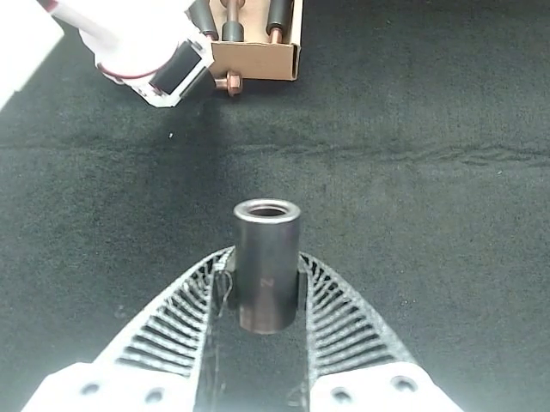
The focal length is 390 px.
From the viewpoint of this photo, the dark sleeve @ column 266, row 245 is 11.2 centimetres away.
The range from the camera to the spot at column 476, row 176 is 28.7 centimetres.
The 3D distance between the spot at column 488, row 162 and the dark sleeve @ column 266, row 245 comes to 24.5 centimetres.
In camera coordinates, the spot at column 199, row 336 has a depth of 9.1 centimetres.
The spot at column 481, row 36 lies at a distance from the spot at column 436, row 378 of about 27.8 centimetres.
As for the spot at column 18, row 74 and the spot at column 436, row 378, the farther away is the spot at column 18, row 74.
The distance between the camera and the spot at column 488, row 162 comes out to 29.1 centimetres.
